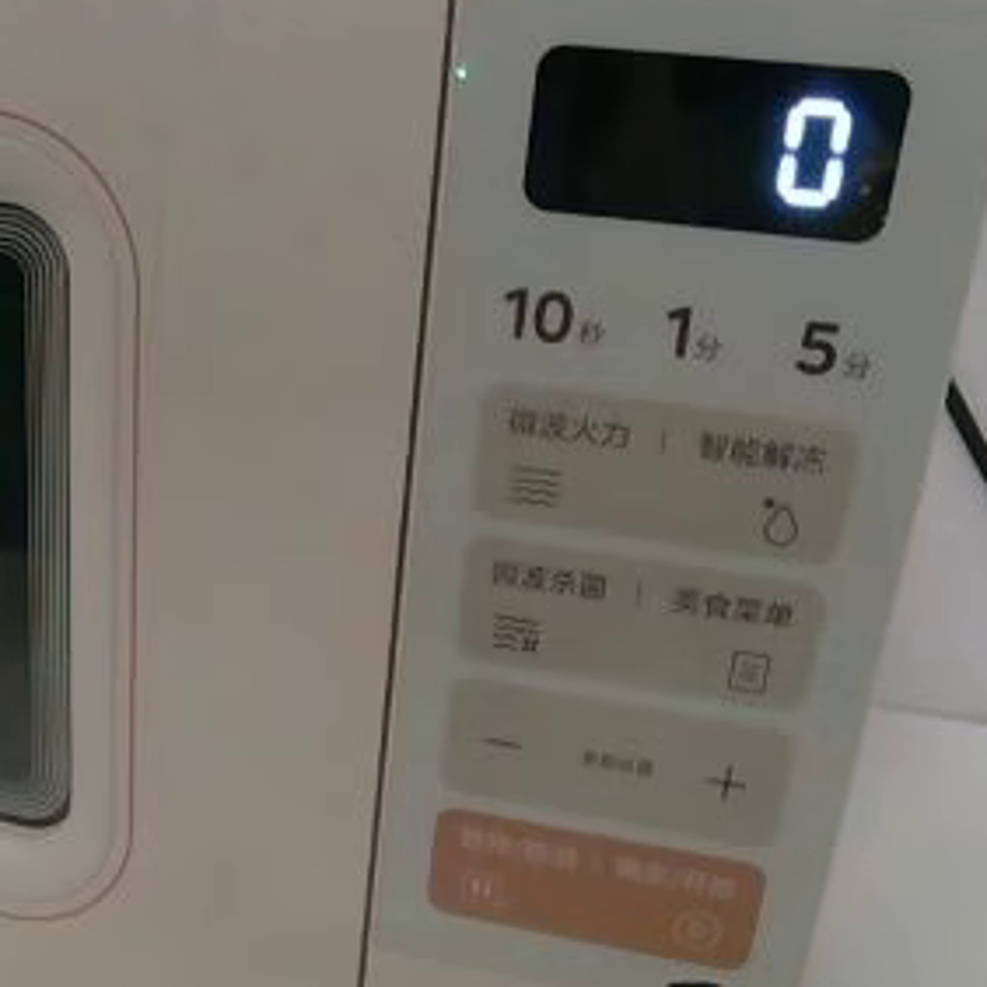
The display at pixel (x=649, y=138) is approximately 0.02 metres in width.
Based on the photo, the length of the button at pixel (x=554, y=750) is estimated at 0.06 metres.
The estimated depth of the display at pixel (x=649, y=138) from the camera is 0.20 metres.
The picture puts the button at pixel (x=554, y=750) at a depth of 0.24 metres.
